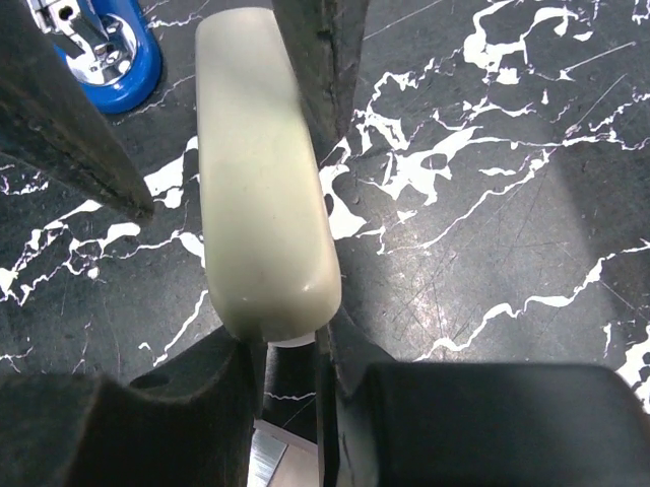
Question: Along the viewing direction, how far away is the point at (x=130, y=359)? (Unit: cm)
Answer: 16.6

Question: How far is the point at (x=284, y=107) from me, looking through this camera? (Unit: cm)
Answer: 11.4

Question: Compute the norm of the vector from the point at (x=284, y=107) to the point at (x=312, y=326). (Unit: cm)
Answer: 5.7

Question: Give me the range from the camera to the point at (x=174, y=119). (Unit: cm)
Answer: 17.1

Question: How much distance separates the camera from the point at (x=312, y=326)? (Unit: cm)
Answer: 9.6

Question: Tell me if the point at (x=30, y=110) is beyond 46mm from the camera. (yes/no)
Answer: Yes

